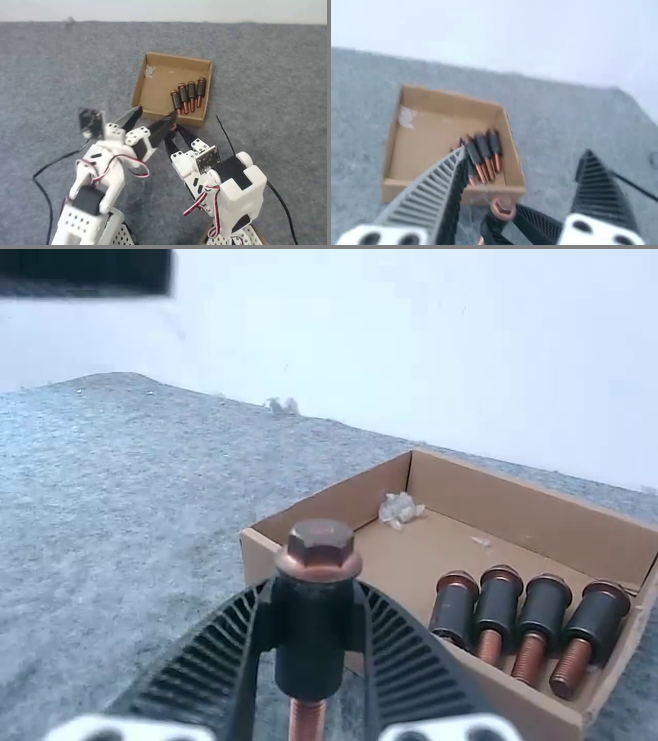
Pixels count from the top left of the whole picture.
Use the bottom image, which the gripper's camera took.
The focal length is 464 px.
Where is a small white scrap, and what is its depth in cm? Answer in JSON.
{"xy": [399, 509], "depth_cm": 31.7}
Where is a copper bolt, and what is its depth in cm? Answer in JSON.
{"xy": [320, 549], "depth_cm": 11.1}
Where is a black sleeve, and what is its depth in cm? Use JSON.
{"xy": [309, 645], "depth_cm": 11.6}
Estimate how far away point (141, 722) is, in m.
0.07
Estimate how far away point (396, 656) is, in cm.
9.4
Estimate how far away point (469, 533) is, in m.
0.31
